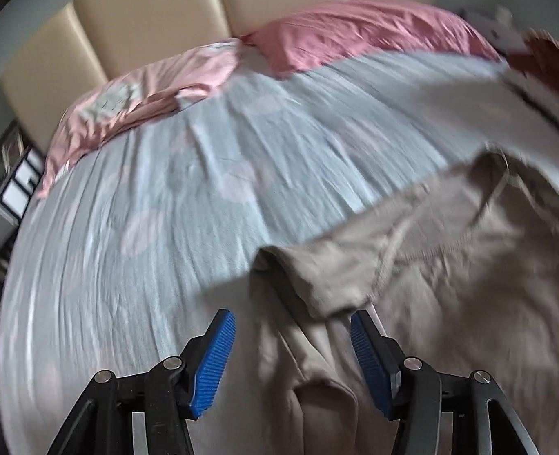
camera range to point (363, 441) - 12.1cm
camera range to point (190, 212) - 27.9cm
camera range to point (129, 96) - 53.5cm
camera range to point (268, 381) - 16.2cm
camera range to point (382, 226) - 21.4cm
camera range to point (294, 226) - 23.6cm
